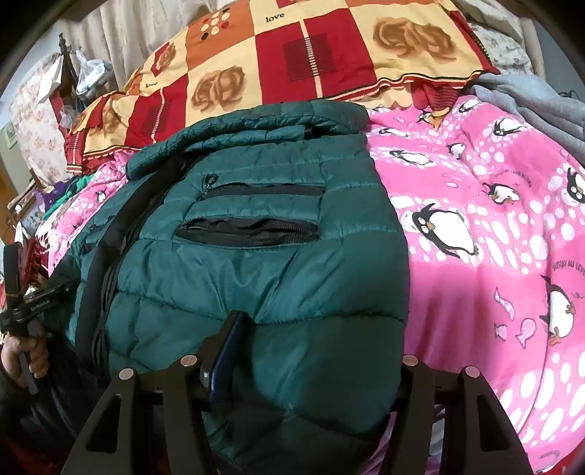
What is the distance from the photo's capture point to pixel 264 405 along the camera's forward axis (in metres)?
0.080

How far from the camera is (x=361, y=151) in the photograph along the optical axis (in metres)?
0.197

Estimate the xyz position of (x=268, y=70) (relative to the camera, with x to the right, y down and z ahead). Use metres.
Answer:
(-0.066, -0.473, 0.417)

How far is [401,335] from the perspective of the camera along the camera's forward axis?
0.084 m

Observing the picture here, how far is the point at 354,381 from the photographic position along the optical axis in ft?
0.233

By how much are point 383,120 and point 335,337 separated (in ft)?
1.486

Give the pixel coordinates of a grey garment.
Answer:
[531,105]

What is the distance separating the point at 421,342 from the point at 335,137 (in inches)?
9.30

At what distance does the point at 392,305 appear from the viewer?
0.091m

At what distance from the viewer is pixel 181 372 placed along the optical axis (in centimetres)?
6.8

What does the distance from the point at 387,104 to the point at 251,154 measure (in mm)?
341

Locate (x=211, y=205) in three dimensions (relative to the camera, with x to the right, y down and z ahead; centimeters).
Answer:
(-6.9, -4.4, 17.3)

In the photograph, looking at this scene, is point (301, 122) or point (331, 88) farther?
point (331, 88)

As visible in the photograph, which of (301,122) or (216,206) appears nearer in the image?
(216,206)

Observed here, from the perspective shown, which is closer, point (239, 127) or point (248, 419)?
point (248, 419)

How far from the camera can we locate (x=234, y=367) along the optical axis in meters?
0.090

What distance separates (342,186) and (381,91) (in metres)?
0.388

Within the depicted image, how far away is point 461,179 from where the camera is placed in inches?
6.92
